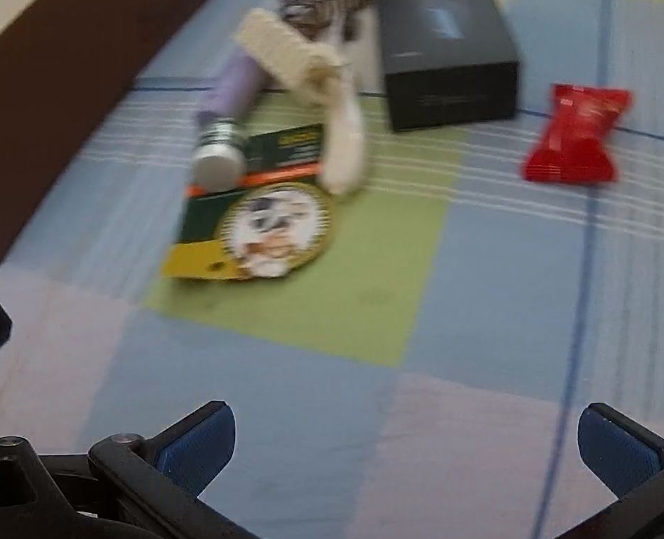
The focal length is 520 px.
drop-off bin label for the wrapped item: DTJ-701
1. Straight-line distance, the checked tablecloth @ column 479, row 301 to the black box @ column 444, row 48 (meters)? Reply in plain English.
The Euclidean distance from the checked tablecloth @ column 479, row 301 to the black box @ column 444, row 48 measures 0.143 meters.
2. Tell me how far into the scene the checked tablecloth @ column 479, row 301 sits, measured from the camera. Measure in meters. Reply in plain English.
The camera is separated from the checked tablecloth @ column 479, row 301 by 0.238 meters.
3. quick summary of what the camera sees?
A gripper is over a checked cloth with a small wrapped item, a dark box, a card with a round picture, and a cluster of other small items near the top.
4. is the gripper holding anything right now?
No, there's nothing between the gripper's jaws.
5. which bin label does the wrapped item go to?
The wrapped item goes to the bin labelled DTJ-701.
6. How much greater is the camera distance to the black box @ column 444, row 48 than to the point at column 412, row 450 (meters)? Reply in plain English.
The difference in camera distance, the black box @ column 444, row 48 minus the point at column 412, row 450, is 0.061 meters.
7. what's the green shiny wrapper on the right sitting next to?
The shiny wrapper on the right is red, not green, and it's beside a dark box.
